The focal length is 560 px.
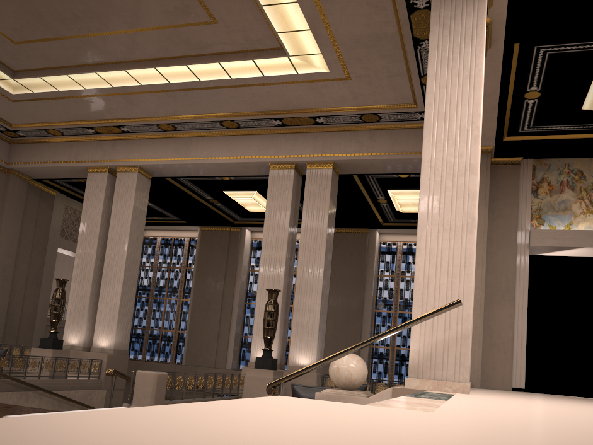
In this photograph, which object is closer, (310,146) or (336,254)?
(310,146)

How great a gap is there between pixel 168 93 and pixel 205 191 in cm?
523

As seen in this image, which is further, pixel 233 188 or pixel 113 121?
pixel 233 188

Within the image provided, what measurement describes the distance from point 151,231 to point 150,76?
12.2 m

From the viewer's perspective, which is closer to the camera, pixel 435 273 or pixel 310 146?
pixel 435 273

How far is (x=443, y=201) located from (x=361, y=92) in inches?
260

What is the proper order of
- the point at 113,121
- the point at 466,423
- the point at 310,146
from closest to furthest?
the point at 466,423 → the point at 310,146 → the point at 113,121

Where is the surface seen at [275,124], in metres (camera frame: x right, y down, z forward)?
(-0.55, -2.52, 14.83)

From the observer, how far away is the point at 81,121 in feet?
52.8

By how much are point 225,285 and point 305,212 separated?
28.2 feet

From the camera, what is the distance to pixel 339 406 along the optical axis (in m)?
2.37

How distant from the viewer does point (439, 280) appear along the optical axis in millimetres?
6634

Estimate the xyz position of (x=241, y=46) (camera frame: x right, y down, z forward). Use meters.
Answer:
(-1.11, -3.57, 11.85)

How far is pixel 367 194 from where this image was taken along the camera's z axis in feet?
56.9

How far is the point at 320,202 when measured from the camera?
1438cm

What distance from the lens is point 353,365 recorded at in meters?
6.83

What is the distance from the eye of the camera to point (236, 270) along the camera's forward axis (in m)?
22.1

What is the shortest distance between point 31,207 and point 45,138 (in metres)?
2.66

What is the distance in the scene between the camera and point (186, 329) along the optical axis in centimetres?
2205

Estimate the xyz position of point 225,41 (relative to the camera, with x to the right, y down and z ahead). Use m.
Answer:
(-1.42, -3.62, 11.76)

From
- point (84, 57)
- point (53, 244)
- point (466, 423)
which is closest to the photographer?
point (466, 423)

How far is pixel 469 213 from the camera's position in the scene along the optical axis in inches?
266

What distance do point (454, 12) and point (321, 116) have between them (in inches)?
267
